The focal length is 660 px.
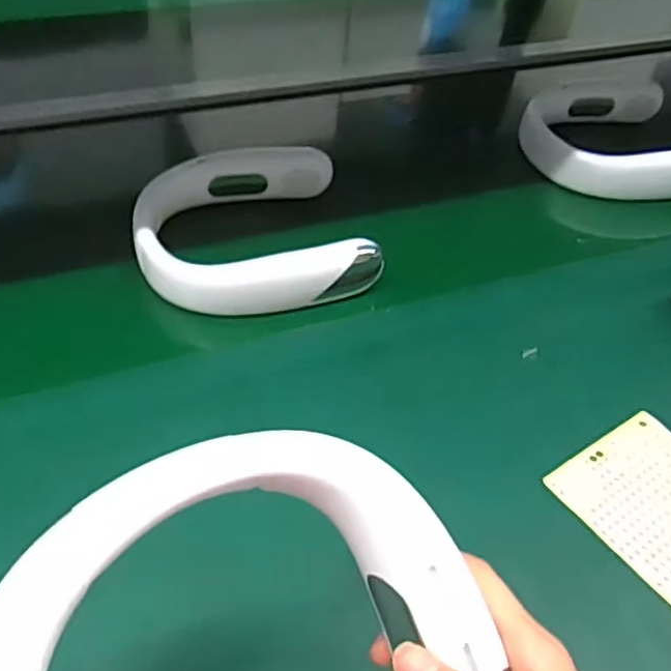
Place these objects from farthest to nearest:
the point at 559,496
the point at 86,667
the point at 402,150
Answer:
the point at 402,150 > the point at 559,496 > the point at 86,667

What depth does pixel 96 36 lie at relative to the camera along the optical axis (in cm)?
123.1

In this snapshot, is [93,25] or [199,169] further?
[93,25]

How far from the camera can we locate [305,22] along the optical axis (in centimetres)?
168.7

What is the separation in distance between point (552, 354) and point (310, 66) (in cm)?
144.2

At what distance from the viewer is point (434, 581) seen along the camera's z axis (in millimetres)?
242

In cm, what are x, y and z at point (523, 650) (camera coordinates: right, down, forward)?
(7.0, 11.9, 25.0)

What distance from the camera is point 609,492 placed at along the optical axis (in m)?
0.464

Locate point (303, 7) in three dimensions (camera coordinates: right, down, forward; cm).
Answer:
(-8.4, -80.9, 166.0)

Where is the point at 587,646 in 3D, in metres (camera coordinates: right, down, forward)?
(0.151, 0.189, 0.404)

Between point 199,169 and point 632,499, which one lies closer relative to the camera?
point 632,499

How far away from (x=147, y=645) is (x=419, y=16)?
1787 mm

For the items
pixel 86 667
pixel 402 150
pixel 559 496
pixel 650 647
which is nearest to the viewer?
pixel 86 667

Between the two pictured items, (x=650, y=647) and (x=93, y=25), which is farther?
(x=93, y=25)

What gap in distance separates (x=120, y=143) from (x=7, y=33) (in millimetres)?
911

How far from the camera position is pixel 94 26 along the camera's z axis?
1.211 meters

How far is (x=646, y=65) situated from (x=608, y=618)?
248.8 cm

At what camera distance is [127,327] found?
53.7cm

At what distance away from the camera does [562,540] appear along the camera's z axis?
1.435 ft

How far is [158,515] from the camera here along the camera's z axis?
202mm

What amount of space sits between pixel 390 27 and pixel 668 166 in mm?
1236

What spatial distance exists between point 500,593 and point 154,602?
19.6cm

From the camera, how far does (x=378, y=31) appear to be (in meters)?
1.757
